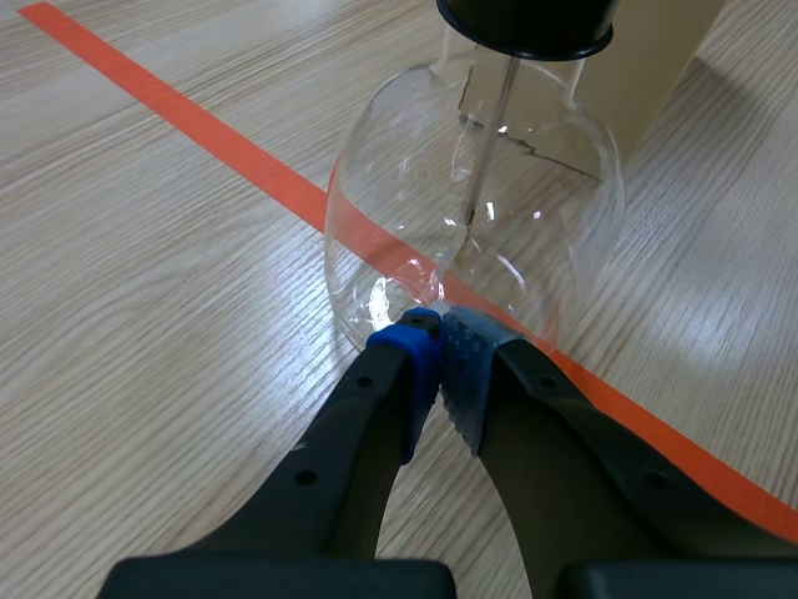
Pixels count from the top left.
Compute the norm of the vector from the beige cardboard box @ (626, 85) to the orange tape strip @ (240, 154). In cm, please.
18.7

